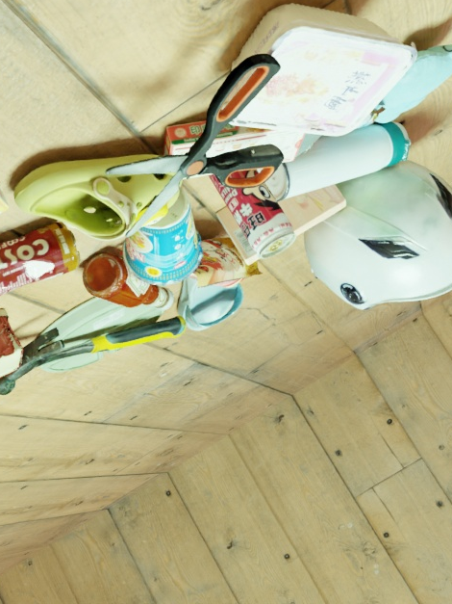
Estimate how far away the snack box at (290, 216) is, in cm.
119.3
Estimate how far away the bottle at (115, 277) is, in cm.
119.6
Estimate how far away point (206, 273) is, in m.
1.147
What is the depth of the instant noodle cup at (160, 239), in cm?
103.6
